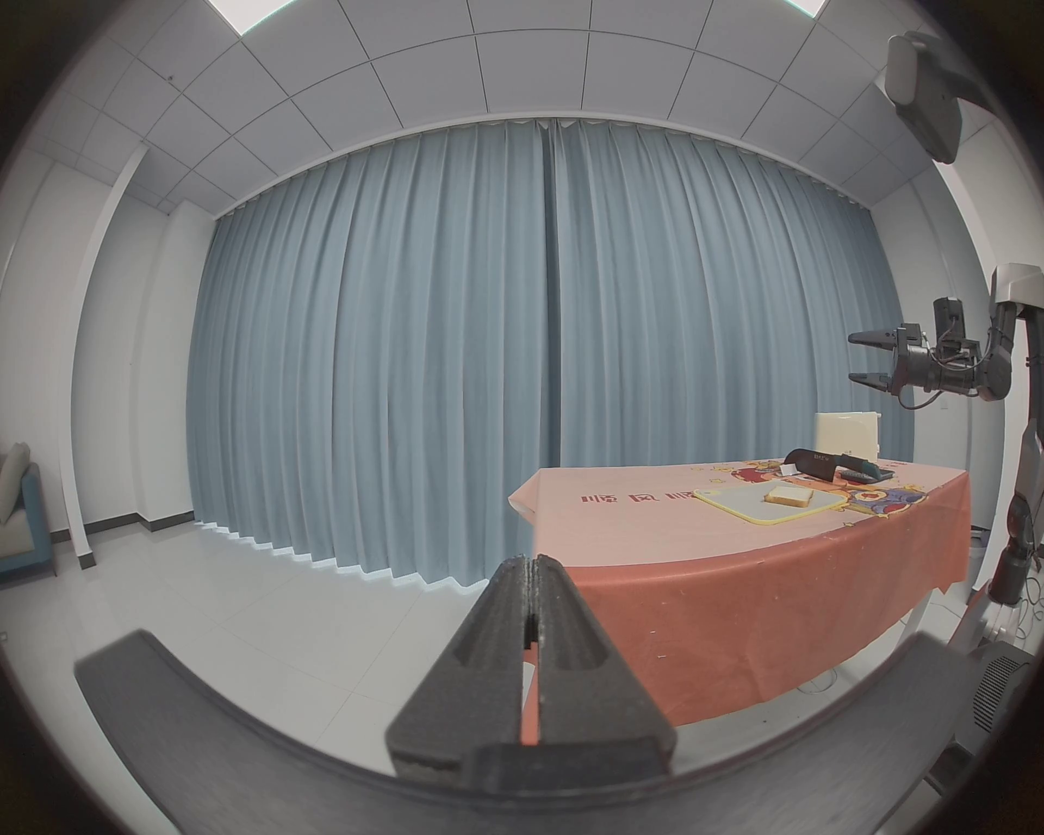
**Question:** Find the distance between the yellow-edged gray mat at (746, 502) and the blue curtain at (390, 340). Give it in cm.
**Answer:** Looks like 152 cm.

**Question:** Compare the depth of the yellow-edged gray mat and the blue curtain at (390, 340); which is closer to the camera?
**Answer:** The yellow-edged gray mat, it seems.

